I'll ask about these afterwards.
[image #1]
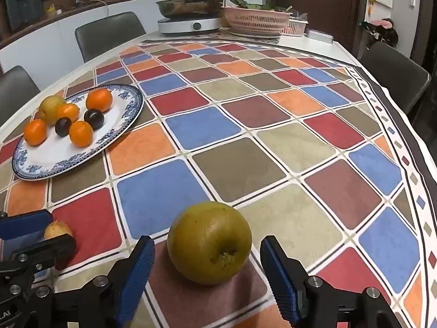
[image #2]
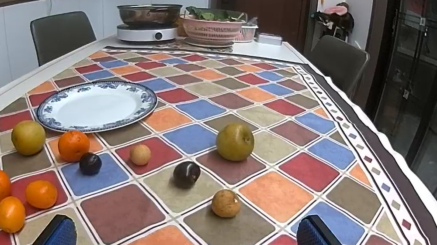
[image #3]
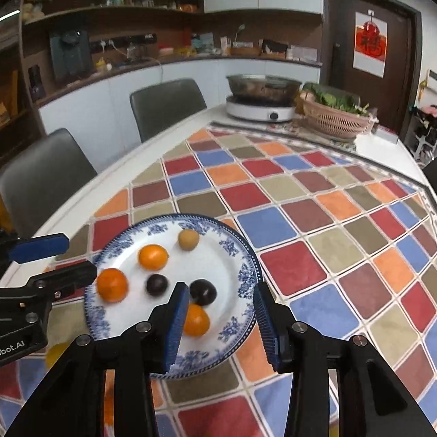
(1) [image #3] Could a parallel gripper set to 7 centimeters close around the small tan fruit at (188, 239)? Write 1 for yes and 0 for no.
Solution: 1
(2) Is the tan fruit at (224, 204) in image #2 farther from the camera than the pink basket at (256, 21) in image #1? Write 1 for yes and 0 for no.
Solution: 0
